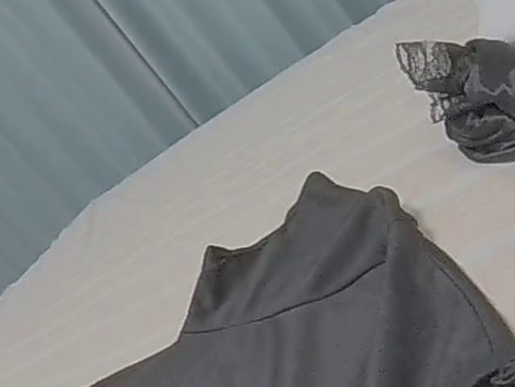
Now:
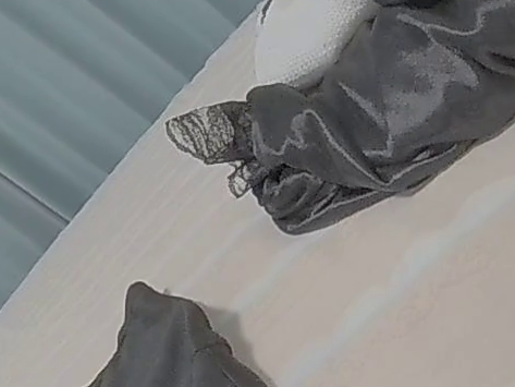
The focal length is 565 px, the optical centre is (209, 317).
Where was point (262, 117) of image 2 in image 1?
[482, 63]
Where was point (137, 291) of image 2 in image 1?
[316, 179]
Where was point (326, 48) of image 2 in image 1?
out of view
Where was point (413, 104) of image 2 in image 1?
out of view
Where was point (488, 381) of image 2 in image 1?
out of view
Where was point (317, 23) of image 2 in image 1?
out of view
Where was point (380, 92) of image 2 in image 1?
out of view
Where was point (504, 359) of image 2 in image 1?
out of view
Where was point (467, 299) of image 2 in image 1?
out of view
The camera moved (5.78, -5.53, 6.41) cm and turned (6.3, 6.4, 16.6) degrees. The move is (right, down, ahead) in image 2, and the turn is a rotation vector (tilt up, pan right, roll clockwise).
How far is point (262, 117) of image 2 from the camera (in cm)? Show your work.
Same point in image 1: (482, 63)
Lens distortion: too large to triangulate
Depth by eye ~ 27.1 cm
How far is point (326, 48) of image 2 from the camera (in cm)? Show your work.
Same point in image 1: out of view, so can't triangulate
Depth by eye ~ 26.7 cm
